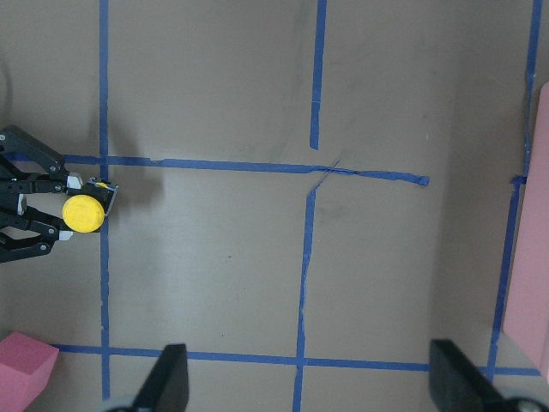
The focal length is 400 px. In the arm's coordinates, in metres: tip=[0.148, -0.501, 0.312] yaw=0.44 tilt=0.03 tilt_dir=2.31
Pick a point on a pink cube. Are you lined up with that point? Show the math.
Pink cube: at (27, 360)
Going straight down, the gripper lands at: (291, 236)
Error right in the picture ~ -0.311 m
Error up in the picture ~ -0.134 m
Picture right, in the arm's axes = (cos(yaw), sin(yaw)) = (cos(0.44), sin(0.44)) = (0.905, 0.426)
Picture up, in the arm's axes = (-sin(yaw), cos(yaw)) = (-0.426, 0.905)
Move = error right * picture right + error up * picture up = -0.311 * (0.905, 0.426) + (-0.134) * (-0.426, 0.905) = (-0.224, -0.254) m
Goal = tip + move = (0.148, -0.501) + (-0.224, -0.254) = (-0.076, -0.755) m
Distance to move = sqrt((-0.224)**2 + (-0.254)**2) = 0.339 m
Lined up (within 0.02 m)? 0.339 >= 0.02, so no
